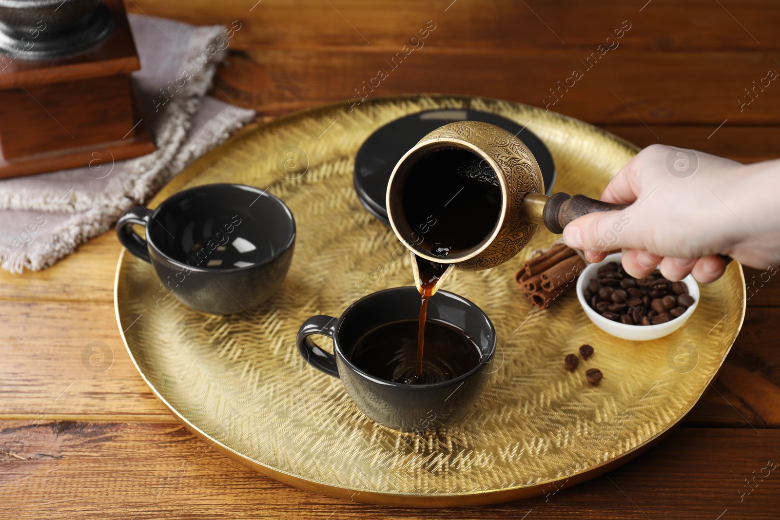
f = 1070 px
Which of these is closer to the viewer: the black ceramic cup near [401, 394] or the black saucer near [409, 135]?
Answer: the black ceramic cup
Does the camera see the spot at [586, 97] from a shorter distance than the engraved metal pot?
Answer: nope
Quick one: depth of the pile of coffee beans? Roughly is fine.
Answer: 67 centimetres
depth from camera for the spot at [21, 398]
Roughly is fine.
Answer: 65 centimetres
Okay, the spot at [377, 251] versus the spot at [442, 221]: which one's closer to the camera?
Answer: the spot at [442, 221]
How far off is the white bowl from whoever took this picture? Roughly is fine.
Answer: 66 centimetres
